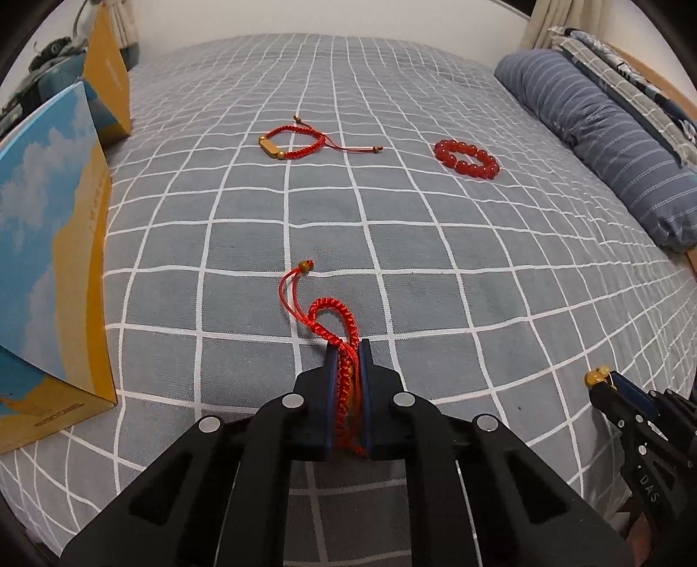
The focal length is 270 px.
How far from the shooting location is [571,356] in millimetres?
130

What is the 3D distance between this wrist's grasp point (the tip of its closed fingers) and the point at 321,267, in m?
0.049

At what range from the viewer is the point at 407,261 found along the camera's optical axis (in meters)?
0.153

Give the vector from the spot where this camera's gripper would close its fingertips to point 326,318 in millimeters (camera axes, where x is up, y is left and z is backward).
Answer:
(19, 10, 0)

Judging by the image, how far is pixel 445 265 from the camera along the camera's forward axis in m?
0.155

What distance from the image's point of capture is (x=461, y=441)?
6.0cm

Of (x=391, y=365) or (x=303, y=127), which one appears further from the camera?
(x=303, y=127)

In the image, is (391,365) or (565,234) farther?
(565,234)

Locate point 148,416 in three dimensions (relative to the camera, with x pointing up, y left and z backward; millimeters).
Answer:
(-60, 92, -89)

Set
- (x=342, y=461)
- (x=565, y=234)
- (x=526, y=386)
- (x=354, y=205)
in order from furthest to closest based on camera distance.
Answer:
1. (x=565, y=234)
2. (x=354, y=205)
3. (x=526, y=386)
4. (x=342, y=461)

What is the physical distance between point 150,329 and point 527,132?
28.89 inches

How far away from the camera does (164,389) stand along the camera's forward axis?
9.8cm

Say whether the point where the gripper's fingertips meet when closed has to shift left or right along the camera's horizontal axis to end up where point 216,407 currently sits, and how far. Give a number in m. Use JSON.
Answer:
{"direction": "left", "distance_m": 0.057}

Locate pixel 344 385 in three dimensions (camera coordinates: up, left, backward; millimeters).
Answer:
(-38, 1, -99)

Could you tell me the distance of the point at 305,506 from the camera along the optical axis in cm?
8.1

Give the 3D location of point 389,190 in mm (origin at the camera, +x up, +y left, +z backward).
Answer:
(72, -32, -189)

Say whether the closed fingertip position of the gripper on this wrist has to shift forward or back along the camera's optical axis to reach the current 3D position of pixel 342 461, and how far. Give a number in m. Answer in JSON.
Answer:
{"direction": "back", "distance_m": 0.035}

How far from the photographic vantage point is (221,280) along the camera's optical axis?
0.133 metres

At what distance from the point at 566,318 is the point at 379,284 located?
0.145 m

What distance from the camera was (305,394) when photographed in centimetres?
8.0

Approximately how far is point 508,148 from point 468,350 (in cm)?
36.0

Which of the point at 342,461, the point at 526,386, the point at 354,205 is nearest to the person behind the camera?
the point at 342,461

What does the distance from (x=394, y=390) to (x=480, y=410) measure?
0.217ft

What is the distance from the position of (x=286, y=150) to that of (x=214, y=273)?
0.140 m

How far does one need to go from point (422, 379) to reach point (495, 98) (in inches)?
35.33

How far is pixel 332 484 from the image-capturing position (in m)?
0.089
